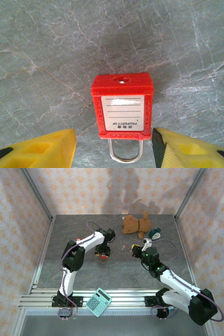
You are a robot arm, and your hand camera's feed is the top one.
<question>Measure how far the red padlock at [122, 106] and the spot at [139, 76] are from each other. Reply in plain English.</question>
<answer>The 3D distance between the red padlock at [122, 106] and the spot at [139, 76] comes to 24 mm.</answer>
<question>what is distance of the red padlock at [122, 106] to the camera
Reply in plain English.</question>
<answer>Seen from the camera, the red padlock at [122, 106] lies at a depth of 89 mm.</answer>
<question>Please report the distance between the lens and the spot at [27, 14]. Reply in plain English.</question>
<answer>The camera sees the spot at [27, 14] at a depth of 88 mm.</answer>
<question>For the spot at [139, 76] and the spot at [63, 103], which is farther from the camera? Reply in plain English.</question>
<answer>Of the spot at [139, 76] and the spot at [63, 103], the more remote from the camera is the spot at [63, 103].</answer>
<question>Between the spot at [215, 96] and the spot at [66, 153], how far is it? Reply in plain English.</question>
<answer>Straight-line distance, the spot at [66, 153] to the spot at [215, 96]: 110 mm.</answer>
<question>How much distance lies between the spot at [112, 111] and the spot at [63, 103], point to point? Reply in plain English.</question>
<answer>Taking depth into account, the spot at [112, 111] and the spot at [63, 103] are 49 mm apart.</answer>
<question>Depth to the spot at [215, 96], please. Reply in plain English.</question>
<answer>The estimated depth of the spot at [215, 96] from the camera is 100 mm.</answer>
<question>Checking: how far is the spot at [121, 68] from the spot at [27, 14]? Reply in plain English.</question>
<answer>The spot at [121, 68] and the spot at [27, 14] are 71 mm apart.</answer>
